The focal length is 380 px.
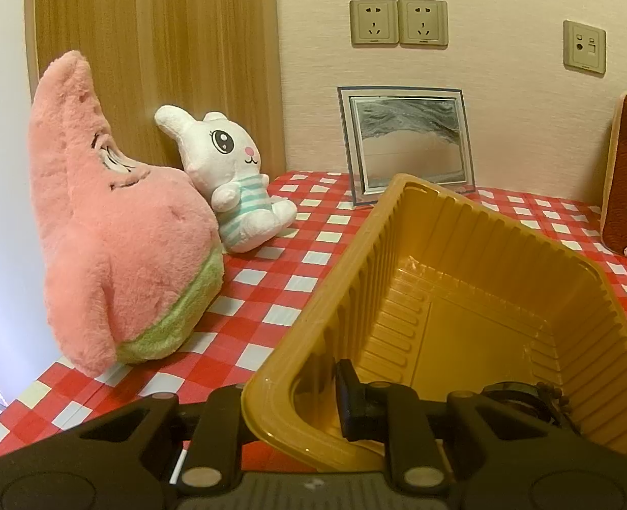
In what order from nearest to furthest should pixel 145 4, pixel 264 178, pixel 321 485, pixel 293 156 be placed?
1. pixel 321 485
2. pixel 145 4
3. pixel 264 178
4. pixel 293 156

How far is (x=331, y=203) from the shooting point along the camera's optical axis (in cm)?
57.4

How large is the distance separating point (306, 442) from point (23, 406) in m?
0.274

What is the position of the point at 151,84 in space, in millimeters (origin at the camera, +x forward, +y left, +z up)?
(362, 178, 190)

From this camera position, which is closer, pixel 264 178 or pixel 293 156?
pixel 264 178

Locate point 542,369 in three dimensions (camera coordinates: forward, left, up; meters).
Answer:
(0.243, -0.176, -0.085)

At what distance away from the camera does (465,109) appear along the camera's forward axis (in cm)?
56.3

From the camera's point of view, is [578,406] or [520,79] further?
[520,79]

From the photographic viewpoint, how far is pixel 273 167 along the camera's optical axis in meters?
0.694

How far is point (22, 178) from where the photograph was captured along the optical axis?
289 millimetres

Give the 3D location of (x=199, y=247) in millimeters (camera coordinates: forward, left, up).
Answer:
(265, 82, 6)

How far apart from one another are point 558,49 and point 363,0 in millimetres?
355

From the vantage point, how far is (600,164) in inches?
21.39

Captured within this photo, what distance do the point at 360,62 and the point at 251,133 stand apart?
9.43 inches

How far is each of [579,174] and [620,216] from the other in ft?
0.729

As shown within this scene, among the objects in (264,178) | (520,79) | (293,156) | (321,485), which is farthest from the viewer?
(293,156)

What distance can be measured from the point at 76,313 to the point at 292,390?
0.150 metres

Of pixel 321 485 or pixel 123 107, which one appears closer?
pixel 321 485

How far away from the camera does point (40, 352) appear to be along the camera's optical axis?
410 millimetres

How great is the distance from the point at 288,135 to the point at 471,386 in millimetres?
624

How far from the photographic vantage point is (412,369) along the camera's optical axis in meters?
0.224

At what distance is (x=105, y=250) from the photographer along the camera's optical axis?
212 mm

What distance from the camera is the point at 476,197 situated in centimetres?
58.5
